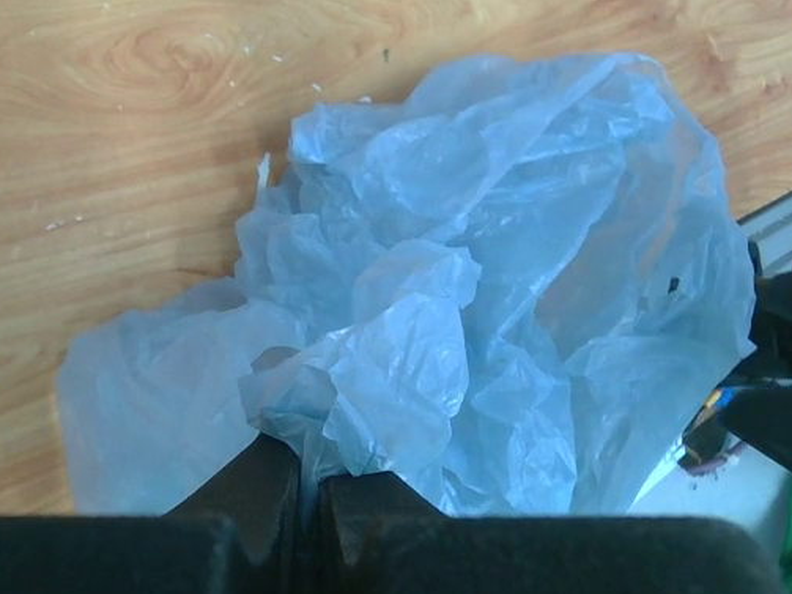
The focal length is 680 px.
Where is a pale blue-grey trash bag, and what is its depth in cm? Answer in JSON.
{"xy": [414, 383], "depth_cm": 12.3}
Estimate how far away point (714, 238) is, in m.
0.25
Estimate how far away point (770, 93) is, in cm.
52.5
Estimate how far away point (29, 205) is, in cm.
22.5
